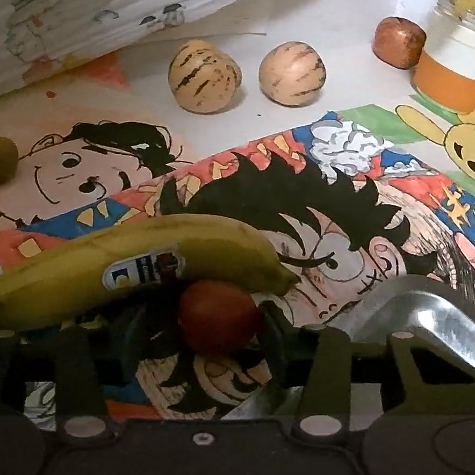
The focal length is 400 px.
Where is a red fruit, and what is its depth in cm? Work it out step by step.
Position in the image: (218, 315)
Edges: (218, 354), (220, 281)
Size in pixels = √((220 - 218)² + (354 - 281)²) = 73 px
Physical size ≈ 2.9 cm
Depth = focal length · physical size / size in pixels = 400 · 2.9 / 73 = 15.9 cm
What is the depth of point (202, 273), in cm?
16.5
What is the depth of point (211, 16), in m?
0.323
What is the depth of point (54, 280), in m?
0.144
